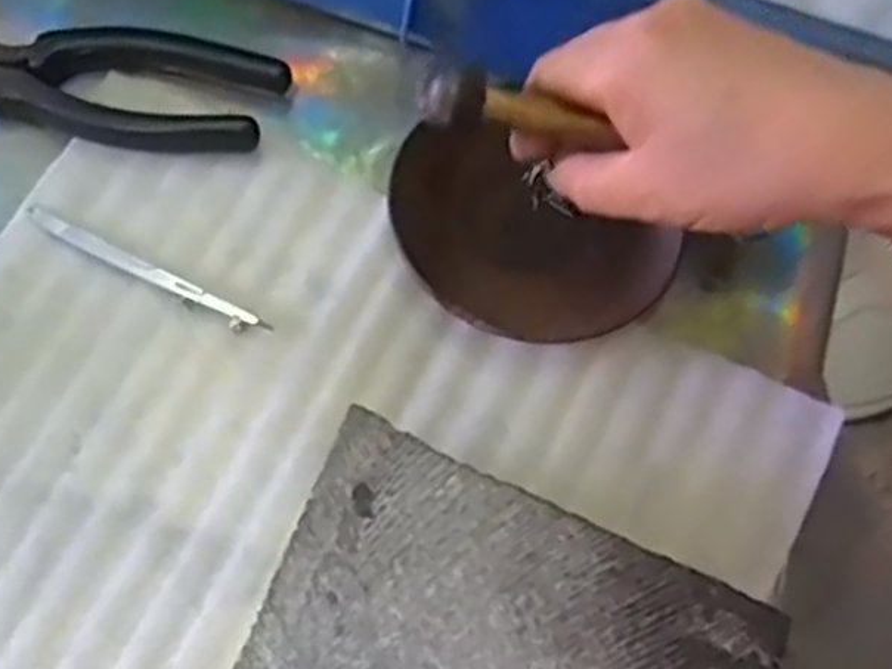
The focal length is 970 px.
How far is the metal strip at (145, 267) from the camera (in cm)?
37.9
